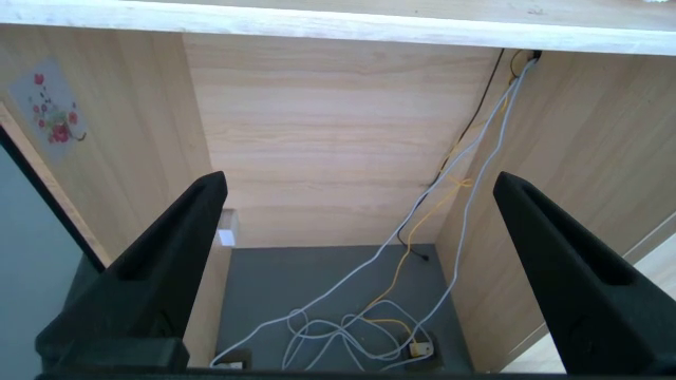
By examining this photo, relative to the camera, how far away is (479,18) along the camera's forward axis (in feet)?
0.861

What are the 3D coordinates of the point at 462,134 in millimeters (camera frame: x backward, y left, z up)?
(-953, -331, 180)

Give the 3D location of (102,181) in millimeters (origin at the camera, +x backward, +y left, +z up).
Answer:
(-446, 290, 27)

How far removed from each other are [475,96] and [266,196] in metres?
0.619

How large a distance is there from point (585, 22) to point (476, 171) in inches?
29.75

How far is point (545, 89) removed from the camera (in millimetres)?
748

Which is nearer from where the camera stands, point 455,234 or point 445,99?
point 445,99

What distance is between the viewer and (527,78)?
79.8 centimetres

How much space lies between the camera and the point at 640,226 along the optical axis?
0.564 metres

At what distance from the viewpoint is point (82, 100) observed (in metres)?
0.403

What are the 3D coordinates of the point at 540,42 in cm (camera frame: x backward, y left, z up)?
(-27.6, -15.6, 12.3)

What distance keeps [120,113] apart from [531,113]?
78.2 centimetres

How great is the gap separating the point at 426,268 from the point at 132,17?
112.4 centimetres

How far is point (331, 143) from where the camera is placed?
93.7 cm

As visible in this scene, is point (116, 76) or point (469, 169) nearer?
point (116, 76)

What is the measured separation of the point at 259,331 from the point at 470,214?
70.2cm

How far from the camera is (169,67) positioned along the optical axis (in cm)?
65.3

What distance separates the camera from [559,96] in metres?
0.716

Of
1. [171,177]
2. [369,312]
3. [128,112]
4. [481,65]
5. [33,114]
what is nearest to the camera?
[33,114]

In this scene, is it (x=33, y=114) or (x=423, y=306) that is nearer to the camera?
(x=33, y=114)

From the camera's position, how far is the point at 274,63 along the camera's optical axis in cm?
77.2

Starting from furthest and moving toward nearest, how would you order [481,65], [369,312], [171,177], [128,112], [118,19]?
[369,312] → [481,65] → [171,177] → [128,112] → [118,19]

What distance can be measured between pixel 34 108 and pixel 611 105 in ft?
2.607
